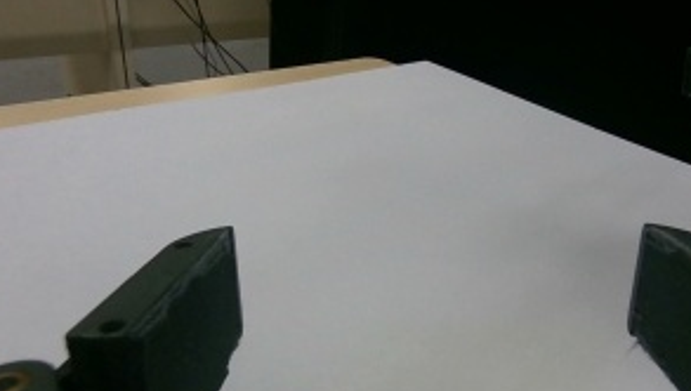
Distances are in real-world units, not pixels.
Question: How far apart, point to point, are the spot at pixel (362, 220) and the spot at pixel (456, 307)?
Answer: About 9.5 centimetres

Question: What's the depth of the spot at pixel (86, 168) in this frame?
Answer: About 36.8 centimetres

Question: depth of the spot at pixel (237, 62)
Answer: About 191.1 centimetres

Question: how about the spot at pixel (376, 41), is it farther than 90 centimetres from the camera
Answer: Yes

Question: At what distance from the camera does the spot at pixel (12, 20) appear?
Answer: About 139.9 centimetres

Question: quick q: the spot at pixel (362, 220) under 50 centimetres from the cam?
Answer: Yes

